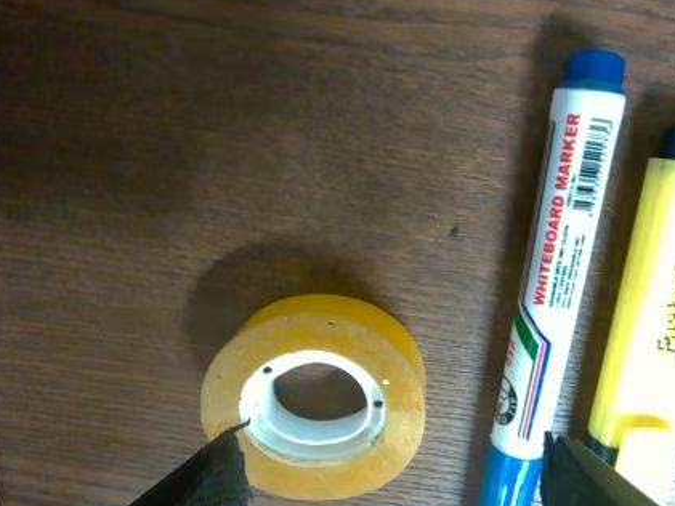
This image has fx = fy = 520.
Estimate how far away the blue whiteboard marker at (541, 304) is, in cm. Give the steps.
True size ≈ 1.4 cm
Endpoints: (521, 301), (577, 312)
Size in pixels = √((577 − 521)² + (312 − 301)²) = 57 px
Distance = focal length × true size ÷ size in pixels = 520 × 1.4 ÷ 57 = 12.8 cm
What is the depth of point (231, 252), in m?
0.142
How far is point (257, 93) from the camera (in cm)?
13.2
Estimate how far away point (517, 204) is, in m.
0.137
